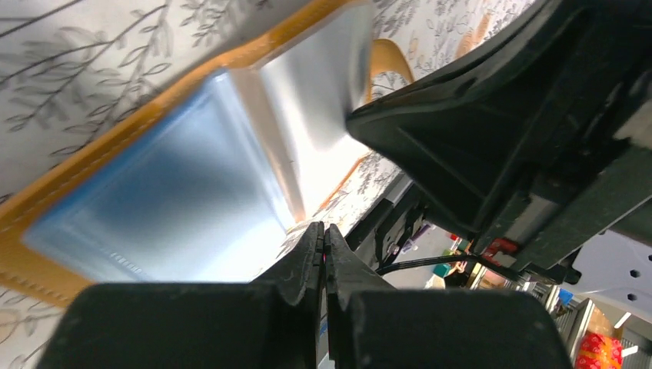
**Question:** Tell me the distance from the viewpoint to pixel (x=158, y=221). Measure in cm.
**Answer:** Around 10.7 centimetres

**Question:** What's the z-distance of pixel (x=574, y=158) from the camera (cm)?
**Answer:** Around 9.2 centimetres

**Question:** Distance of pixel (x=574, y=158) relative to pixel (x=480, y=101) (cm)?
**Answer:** Around 3.0 centimetres

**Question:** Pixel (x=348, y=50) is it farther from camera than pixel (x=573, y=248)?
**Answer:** Yes

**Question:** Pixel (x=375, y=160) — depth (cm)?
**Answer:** Around 24.4 centimetres

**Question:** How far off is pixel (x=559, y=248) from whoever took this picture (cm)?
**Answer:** Around 10.2 centimetres

